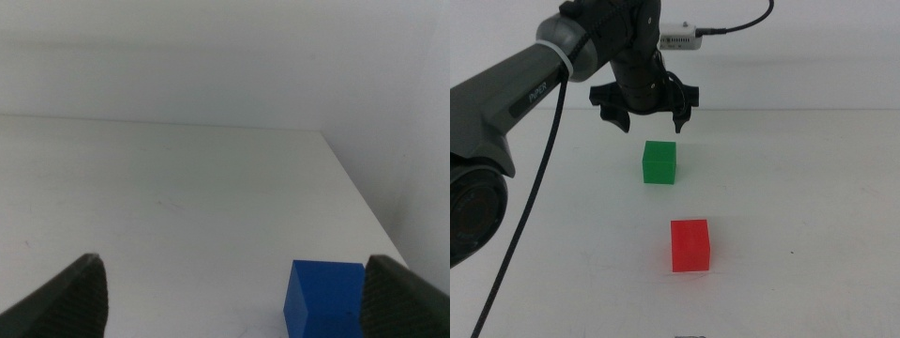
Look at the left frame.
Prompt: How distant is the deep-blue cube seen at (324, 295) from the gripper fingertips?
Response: 16.9 cm

